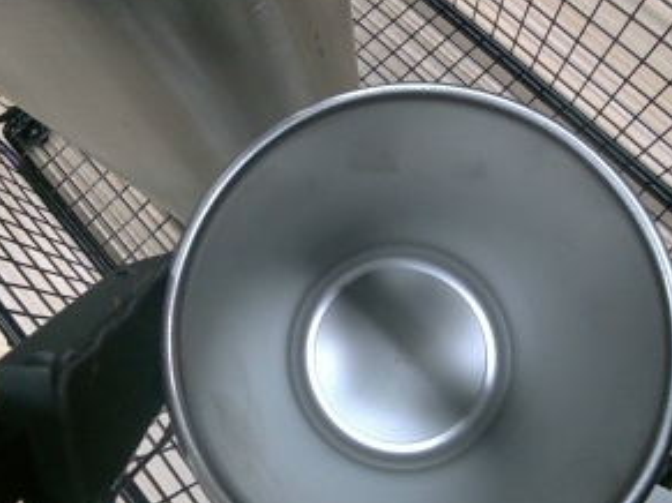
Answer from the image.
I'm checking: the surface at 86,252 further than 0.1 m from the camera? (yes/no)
yes
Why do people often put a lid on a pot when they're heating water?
To keep the heat in
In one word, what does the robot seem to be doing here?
Grasping
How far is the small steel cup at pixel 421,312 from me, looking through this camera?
Around 0.118 m.
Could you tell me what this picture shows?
It is a close view looking down into an empty, round silver metal container, with a dark gripper part beside it and black wire mesh around it.
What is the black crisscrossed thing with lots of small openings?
It is a wire mesh.
